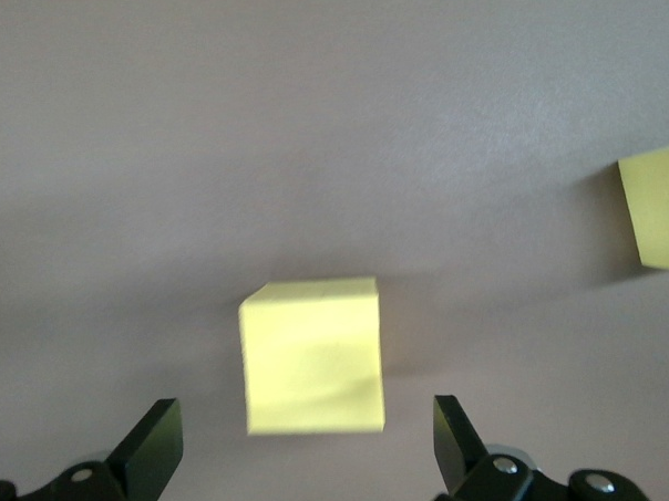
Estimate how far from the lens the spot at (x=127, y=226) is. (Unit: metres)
Roughly 0.25 m

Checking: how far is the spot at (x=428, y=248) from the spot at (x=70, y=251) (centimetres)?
Roughly 21 cm

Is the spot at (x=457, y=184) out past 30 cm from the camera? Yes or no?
No

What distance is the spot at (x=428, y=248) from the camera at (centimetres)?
Roughly 24 cm

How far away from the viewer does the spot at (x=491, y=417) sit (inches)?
Roughly 10 in

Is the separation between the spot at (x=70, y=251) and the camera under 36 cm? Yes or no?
Yes

